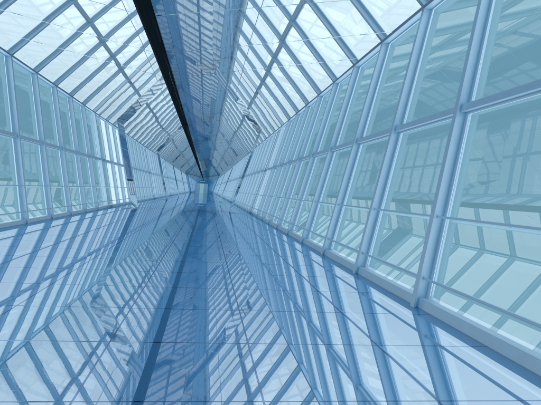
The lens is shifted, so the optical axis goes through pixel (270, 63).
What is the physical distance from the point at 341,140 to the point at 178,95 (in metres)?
15.8

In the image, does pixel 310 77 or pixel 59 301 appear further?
pixel 310 77

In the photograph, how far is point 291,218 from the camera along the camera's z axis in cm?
1253

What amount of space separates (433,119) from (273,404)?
14.6ft

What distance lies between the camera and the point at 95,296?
4.52 metres

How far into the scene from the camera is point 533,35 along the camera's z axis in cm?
4460

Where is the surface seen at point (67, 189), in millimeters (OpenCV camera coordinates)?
(-7088, 4405, 15648)

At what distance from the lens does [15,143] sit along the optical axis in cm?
1211

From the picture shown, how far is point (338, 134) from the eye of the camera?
1134 cm

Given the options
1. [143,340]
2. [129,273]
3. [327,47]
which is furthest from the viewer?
[327,47]

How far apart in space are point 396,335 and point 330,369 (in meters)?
1.08

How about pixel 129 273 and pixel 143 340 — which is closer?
pixel 143 340

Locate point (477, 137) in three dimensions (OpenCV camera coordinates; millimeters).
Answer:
(17260, 6231, 37327)

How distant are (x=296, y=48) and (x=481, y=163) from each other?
32.8m

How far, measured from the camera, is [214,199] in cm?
5148

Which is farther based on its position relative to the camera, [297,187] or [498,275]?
[498,275]

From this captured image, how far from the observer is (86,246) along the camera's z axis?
8.07 m

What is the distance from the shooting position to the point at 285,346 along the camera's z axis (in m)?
3.34

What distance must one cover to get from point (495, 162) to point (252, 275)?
37187 millimetres

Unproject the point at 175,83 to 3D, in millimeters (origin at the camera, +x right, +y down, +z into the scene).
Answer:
(-2483, 527, 11649)

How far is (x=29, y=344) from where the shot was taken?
3.11m

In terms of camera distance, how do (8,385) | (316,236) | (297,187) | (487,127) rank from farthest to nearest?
(487,127) → (297,187) → (316,236) → (8,385)

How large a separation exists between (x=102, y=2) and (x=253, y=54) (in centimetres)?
366
